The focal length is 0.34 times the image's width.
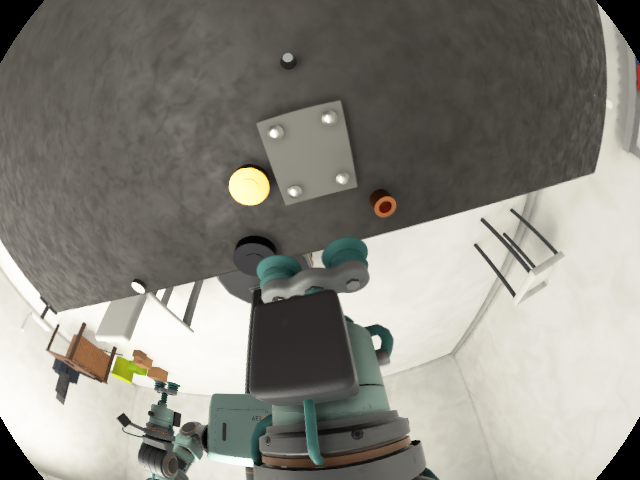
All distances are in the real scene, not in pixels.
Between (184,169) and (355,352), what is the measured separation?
360 millimetres

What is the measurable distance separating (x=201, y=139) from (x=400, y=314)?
7.637ft

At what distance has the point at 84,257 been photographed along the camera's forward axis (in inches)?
14.37

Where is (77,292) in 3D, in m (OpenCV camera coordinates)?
(-0.916, 0.198, 0.446)

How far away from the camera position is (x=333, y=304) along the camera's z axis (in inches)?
2.75

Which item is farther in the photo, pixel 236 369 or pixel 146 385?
pixel 146 385

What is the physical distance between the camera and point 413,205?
39.6 centimetres

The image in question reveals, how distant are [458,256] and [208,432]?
6.823ft

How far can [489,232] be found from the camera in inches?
61.44

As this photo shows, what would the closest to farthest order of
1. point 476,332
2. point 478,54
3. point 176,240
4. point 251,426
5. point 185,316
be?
point 478,54 < point 176,240 < point 251,426 < point 185,316 < point 476,332

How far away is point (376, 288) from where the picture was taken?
1784 mm

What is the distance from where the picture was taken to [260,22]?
0.183 m

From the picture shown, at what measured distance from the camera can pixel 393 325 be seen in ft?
7.471

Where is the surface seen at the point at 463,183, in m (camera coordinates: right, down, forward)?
(0.293, -0.115, 0.374)

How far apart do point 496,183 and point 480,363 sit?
383.2 centimetres

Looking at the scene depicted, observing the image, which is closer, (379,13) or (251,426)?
(379,13)

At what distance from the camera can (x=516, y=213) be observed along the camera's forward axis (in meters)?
1.360

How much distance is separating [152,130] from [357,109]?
323 millimetres

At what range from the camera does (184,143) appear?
27.4cm

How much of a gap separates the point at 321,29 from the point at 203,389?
5.639m

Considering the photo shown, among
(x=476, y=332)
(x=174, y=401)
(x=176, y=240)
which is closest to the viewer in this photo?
(x=176, y=240)

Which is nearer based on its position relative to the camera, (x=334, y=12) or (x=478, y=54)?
(x=334, y=12)

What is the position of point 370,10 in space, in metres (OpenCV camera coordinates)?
(0.071, -0.320, 0.181)
